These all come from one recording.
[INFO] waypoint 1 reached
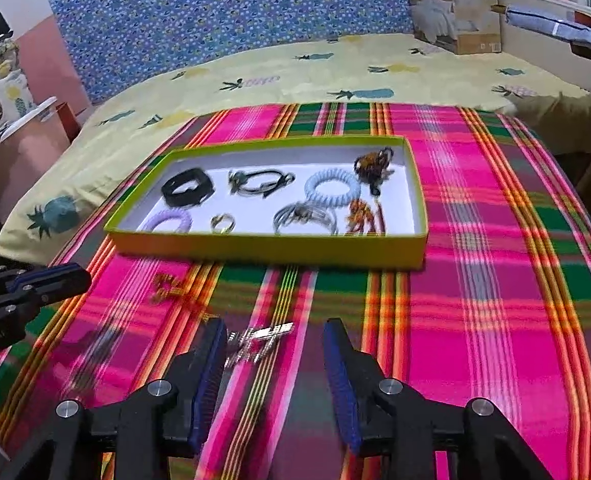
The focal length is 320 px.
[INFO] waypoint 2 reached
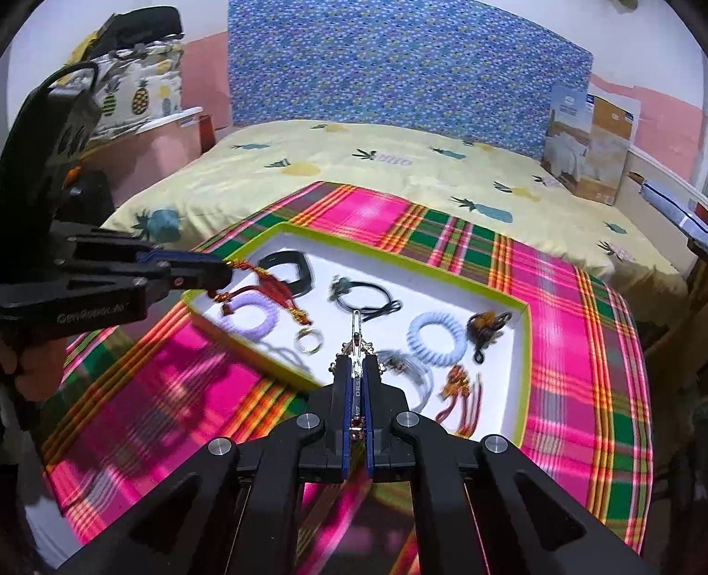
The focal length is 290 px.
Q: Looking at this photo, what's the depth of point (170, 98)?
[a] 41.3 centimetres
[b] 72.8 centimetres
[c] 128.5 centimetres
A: [b] 72.8 centimetres
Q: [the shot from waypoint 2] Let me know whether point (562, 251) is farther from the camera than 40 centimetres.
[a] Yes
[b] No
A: [a] Yes
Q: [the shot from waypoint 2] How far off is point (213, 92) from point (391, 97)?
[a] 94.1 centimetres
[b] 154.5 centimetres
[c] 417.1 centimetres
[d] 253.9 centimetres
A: [a] 94.1 centimetres
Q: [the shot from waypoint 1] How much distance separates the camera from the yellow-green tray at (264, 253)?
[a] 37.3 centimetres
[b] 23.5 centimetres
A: [b] 23.5 centimetres
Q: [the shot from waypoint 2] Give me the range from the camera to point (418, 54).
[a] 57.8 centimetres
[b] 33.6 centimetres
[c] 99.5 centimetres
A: [c] 99.5 centimetres
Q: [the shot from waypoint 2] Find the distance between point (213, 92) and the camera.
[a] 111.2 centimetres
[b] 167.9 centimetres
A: [a] 111.2 centimetres
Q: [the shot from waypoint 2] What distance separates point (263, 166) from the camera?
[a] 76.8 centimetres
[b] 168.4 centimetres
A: [a] 76.8 centimetres
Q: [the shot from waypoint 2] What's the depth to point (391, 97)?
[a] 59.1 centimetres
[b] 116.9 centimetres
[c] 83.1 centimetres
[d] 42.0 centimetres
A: [b] 116.9 centimetres
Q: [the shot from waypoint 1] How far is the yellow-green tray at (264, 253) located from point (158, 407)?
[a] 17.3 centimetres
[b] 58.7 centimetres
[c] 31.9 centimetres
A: [a] 17.3 centimetres
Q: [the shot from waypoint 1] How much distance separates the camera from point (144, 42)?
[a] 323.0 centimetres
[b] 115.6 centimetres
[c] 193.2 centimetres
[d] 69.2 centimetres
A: [b] 115.6 centimetres
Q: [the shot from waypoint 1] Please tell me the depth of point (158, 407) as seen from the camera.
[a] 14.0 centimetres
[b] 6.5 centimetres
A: [b] 6.5 centimetres
